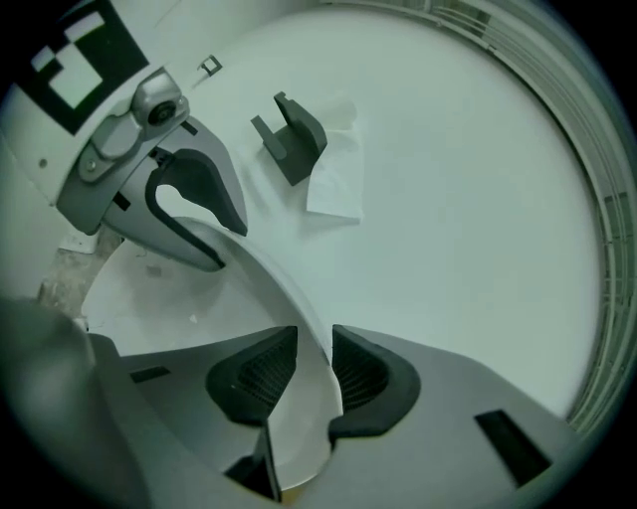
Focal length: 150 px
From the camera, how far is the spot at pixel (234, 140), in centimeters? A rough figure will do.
approximately 34 centimetres
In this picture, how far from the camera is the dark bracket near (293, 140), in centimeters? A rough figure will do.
approximately 30 centimetres
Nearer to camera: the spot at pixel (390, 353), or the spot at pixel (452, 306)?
the spot at pixel (390, 353)
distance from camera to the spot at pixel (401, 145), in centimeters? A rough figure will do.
approximately 26 centimetres
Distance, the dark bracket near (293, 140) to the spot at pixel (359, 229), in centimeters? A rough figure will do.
approximately 25 centimetres
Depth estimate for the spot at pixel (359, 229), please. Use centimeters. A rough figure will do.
approximately 27 centimetres
